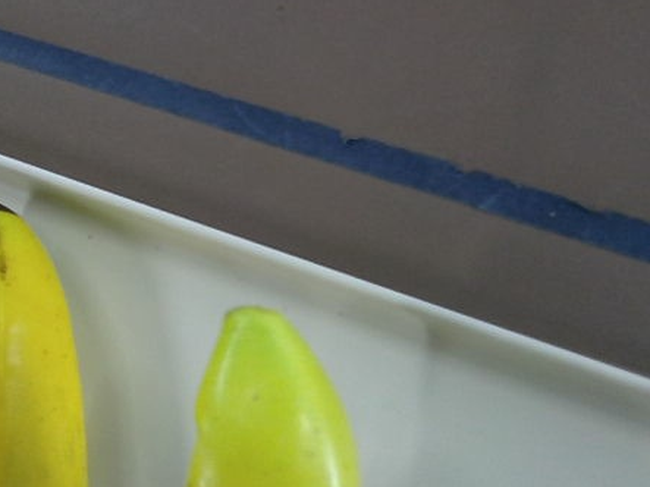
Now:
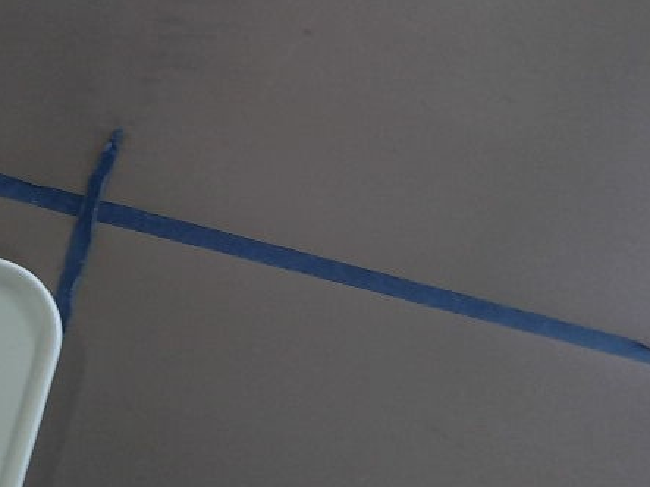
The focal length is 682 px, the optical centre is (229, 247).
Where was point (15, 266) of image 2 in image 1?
out of view
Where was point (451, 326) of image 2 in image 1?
out of view
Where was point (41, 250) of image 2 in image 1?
out of view
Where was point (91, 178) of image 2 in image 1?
out of view
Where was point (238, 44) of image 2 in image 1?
out of view
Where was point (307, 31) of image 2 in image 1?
out of view
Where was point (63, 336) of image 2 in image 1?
out of view
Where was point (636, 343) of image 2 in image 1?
out of view
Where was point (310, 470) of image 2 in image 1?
out of view
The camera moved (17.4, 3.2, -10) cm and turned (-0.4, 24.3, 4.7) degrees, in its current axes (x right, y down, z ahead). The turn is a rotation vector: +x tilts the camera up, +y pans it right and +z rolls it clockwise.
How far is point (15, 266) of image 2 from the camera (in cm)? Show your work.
Same point in image 1: out of view, so can't triangulate
Depth by eye ≈ 29.4 cm
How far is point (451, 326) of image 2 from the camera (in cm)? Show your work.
Same point in image 1: out of view, so can't triangulate
Depth by eye ≈ 33.6 cm
